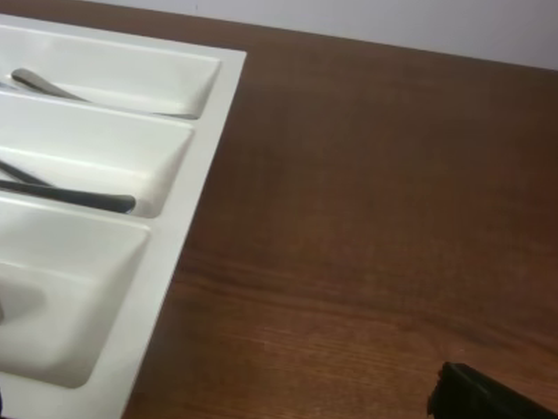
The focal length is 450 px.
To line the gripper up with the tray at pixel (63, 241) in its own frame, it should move 89 mm to the left and 49 mm down.
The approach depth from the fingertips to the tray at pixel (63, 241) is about 158 mm.
